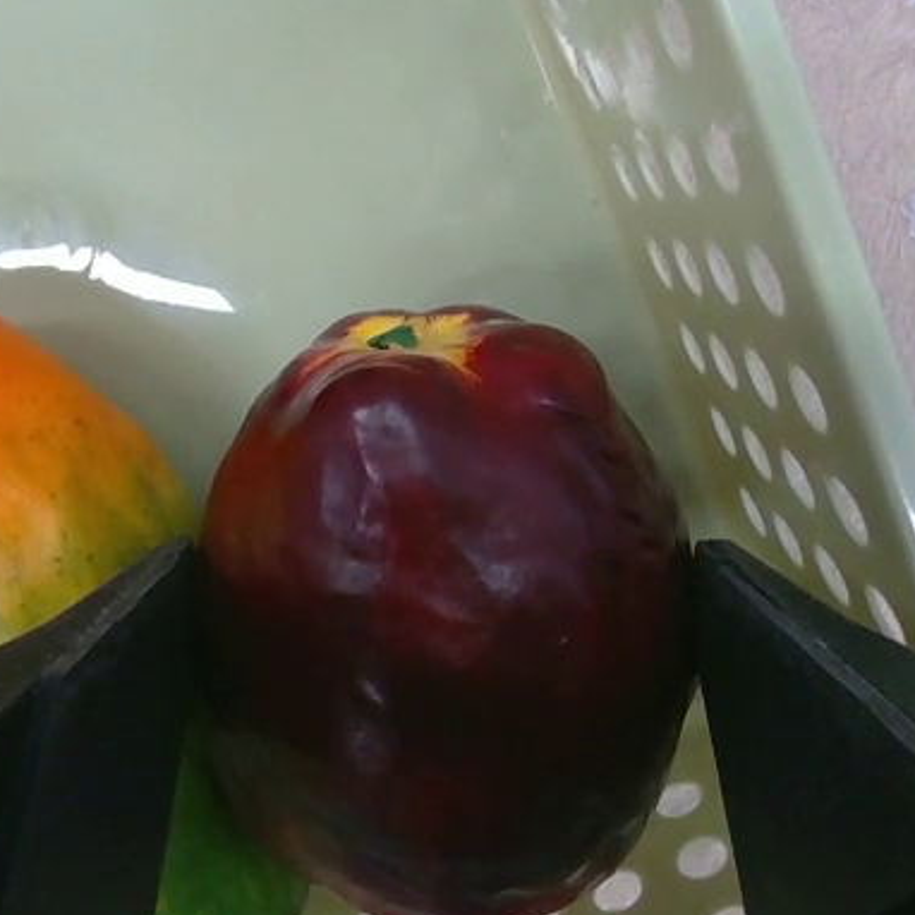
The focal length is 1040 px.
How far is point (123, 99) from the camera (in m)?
0.18
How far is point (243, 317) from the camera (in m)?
0.18
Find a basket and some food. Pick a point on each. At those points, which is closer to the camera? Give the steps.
Basket: at (164, 82), depth ≈ 17.7 cm
Food: at (446, 583), depth ≈ 11.8 cm
Compare the depths: 11.8 < 17.7
Closer to the camera: food
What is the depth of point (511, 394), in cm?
13.0
